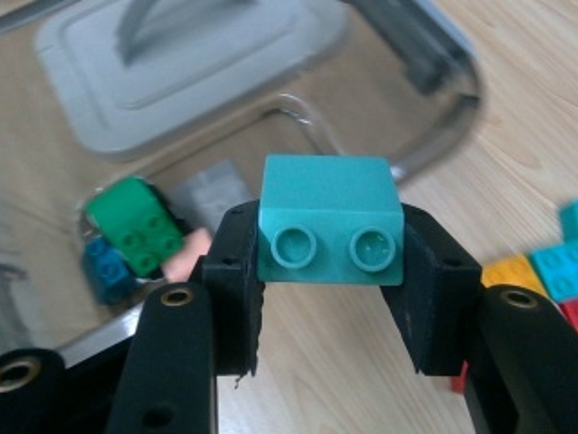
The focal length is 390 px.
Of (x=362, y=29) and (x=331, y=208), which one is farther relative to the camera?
(x=362, y=29)

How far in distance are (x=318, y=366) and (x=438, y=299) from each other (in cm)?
18.5

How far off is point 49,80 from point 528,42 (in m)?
0.397

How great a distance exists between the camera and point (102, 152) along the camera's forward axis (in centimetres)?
29.7

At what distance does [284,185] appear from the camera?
4.03 inches

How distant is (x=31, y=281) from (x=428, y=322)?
0.283 meters

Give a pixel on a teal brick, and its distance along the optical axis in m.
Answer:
(331, 221), 0.092 m

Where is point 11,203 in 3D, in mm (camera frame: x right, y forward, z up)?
(-208, 290, 10)

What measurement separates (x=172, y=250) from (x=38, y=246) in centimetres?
11.6

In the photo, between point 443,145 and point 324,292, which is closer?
point 443,145

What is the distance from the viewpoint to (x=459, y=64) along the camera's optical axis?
0.162m

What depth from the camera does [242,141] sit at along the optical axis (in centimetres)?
29.7

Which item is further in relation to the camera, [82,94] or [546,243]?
[82,94]

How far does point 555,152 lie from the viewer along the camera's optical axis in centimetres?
28.5

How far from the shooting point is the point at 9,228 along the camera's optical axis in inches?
11.14

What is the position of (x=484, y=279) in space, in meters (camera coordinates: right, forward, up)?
(0.118, 0.236, -0.037)

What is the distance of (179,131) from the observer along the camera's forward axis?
0.299 metres

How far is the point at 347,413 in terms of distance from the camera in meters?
0.234

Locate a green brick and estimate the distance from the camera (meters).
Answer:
(134, 223), 0.229 meters
